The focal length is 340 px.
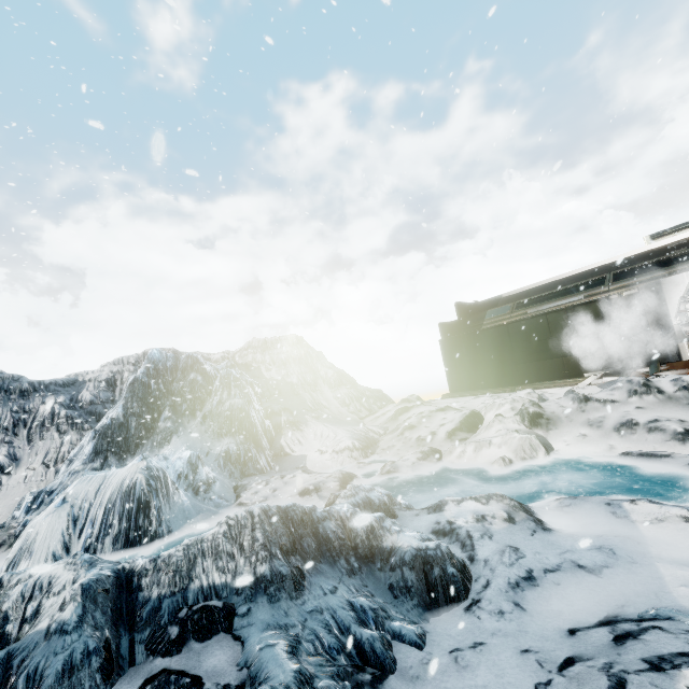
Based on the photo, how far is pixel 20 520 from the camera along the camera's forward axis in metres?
8.33

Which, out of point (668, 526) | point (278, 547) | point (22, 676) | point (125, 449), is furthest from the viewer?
point (125, 449)

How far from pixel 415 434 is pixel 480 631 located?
314 inches

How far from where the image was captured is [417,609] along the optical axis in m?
3.27

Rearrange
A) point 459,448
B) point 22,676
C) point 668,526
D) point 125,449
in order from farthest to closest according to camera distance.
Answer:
point 125,449
point 459,448
point 668,526
point 22,676

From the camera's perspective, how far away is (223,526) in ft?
11.1

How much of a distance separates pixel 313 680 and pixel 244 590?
97 centimetres

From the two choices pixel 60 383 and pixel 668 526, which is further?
pixel 60 383

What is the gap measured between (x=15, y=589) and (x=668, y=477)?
8759 millimetres

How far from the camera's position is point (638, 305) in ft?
37.4

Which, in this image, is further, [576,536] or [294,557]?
[576,536]

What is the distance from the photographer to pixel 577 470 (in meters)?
7.09

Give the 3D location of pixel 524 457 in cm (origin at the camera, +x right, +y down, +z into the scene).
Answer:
(398, 248, 761)

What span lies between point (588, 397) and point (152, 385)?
14250 mm

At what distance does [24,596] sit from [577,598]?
16.0 feet

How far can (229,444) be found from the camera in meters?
11.0

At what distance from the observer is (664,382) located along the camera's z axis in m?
8.16

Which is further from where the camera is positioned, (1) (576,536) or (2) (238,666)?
(1) (576,536)

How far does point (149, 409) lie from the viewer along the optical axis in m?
12.3

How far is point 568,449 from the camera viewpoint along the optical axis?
773 centimetres

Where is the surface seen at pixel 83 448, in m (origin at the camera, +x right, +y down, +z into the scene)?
(-8.40, 3.34, 11.08)

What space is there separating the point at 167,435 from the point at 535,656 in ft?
37.0

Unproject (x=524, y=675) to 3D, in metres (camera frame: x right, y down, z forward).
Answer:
(1.23, 2.27, 2.36)
